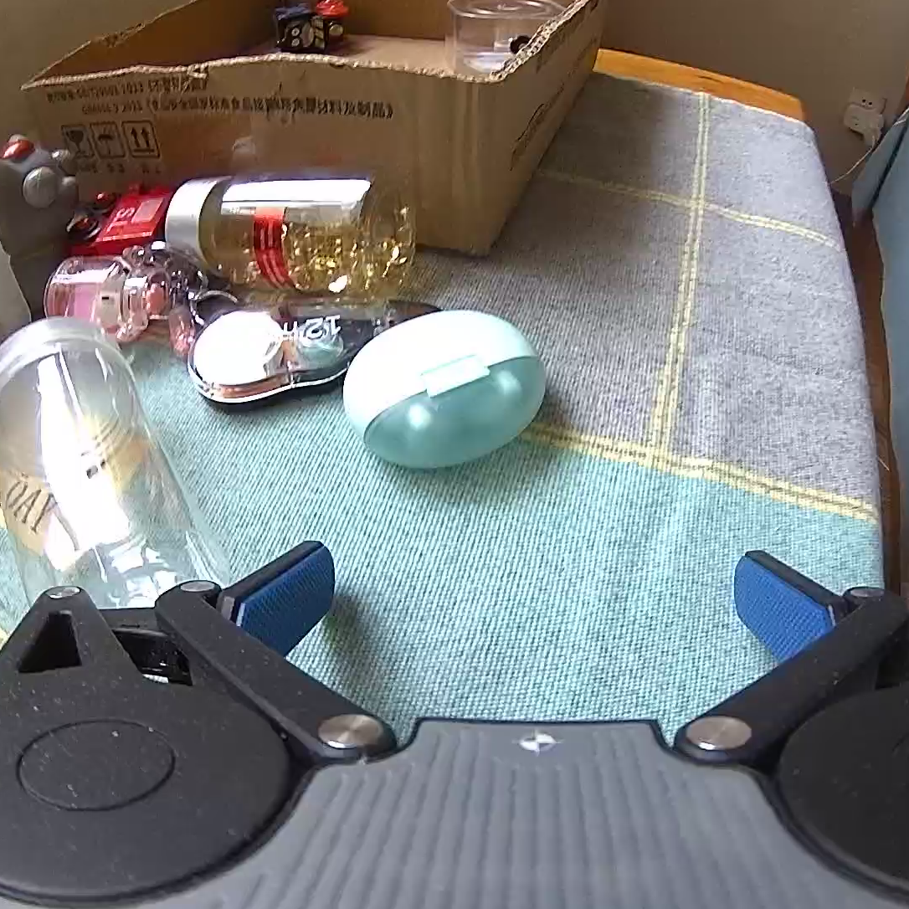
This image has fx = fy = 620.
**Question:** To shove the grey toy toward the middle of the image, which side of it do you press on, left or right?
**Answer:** left

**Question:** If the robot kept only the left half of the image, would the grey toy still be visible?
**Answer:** yes

